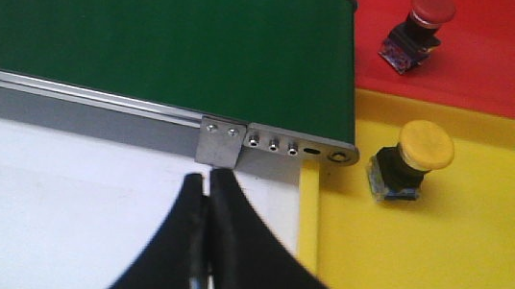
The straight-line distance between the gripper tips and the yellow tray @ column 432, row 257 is 31.1 centimetres.
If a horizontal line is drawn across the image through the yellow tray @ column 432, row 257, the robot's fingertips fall above it.
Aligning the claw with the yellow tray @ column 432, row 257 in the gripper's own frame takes 16.6 centimetres right and 18.0 centimetres down.
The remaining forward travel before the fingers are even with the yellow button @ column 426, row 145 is 19.6 centimetres.
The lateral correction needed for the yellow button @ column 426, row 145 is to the right.
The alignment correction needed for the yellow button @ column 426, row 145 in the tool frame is 14.9 centimetres right and 8.8 centimetres down.
